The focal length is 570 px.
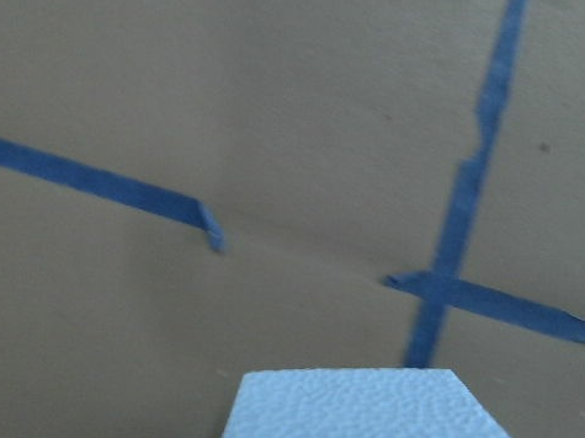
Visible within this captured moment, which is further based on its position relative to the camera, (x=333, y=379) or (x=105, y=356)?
(x=105, y=356)

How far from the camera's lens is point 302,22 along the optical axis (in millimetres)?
208

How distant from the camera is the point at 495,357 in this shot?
19.9cm

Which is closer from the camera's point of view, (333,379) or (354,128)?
(333,379)

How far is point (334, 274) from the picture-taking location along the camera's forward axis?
0.673 feet

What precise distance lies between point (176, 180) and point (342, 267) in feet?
0.226

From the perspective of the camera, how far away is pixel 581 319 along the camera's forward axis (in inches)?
7.75

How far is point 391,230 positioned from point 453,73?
6.0 cm

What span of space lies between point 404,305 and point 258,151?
77 mm

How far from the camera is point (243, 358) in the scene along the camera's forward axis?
0.207 meters

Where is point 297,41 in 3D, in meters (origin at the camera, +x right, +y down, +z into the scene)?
(0.002, -0.064, 0.208)

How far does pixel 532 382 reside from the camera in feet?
0.649

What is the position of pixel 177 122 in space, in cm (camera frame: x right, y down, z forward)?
(-4.2, -3.5, 21.1)

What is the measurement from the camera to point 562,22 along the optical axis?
7.90 inches

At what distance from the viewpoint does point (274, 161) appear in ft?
0.681

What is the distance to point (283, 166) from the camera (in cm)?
20.7

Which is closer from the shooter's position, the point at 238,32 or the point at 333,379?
the point at 333,379

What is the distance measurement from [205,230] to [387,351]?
7.9cm

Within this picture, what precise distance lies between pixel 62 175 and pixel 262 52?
8.8cm

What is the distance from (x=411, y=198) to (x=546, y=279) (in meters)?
0.055

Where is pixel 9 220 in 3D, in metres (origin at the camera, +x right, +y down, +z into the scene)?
(-0.107, 0.001, 0.217)
